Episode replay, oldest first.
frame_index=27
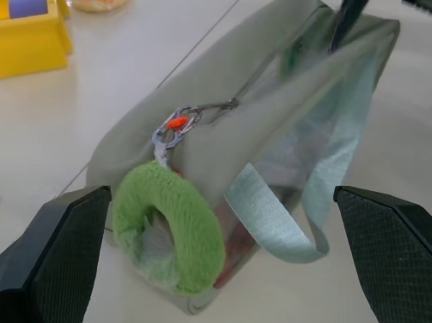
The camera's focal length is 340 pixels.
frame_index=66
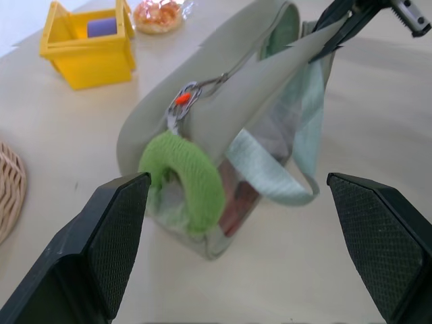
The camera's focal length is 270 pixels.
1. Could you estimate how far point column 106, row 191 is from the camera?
76 millimetres
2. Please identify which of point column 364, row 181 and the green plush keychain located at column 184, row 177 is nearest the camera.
Point column 364, row 181
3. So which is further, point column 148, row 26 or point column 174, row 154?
Point column 148, row 26
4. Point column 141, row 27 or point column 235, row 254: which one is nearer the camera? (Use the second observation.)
Point column 235, row 254
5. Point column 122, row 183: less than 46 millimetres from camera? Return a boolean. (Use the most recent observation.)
False
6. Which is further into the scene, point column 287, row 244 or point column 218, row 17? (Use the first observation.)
Point column 218, row 17
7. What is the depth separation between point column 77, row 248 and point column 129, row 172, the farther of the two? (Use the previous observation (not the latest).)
87 millimetres
